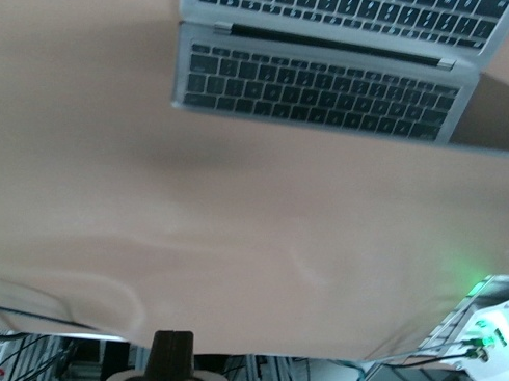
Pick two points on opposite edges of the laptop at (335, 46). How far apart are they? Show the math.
Actual size ≈ 30.4 cm
Edges: (178, 46), (498, 46)
Apparent size = 498 - 178 = 320 px
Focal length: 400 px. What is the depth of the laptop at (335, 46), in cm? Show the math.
Depth = focal length · actual size / apparent size = 400 · 30.4 / 320 = 38.0 cm
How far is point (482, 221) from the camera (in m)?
0.534
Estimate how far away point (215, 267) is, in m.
0.578
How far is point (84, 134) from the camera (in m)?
0.435
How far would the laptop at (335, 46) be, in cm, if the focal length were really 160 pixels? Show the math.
Depth = focal length · actual size / apparent size = 160 · 30.4 / 320 = 15.2 cm
